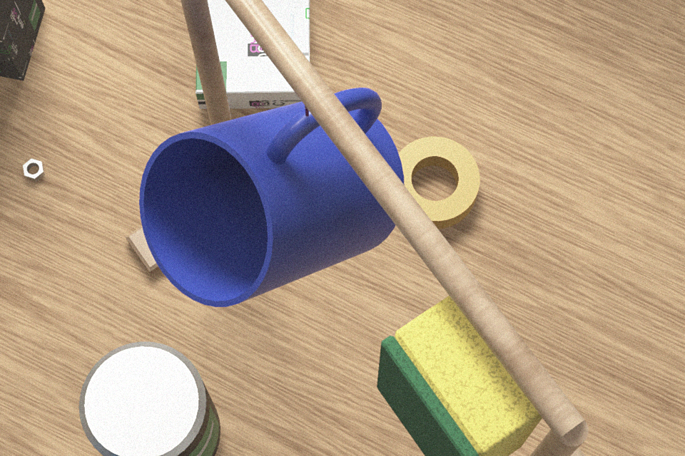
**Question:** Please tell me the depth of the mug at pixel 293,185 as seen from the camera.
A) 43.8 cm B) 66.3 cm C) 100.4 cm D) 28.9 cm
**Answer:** B)

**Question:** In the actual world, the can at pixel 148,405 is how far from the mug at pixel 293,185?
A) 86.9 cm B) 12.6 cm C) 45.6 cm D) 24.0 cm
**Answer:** D)

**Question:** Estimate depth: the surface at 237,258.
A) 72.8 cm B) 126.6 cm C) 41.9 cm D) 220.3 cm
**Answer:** A)

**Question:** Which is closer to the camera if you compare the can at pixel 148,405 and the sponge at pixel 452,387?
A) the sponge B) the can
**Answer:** A)

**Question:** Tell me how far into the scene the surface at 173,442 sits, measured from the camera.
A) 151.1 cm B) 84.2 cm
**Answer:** B)

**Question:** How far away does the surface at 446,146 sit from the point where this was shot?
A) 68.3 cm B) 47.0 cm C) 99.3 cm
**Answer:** C)

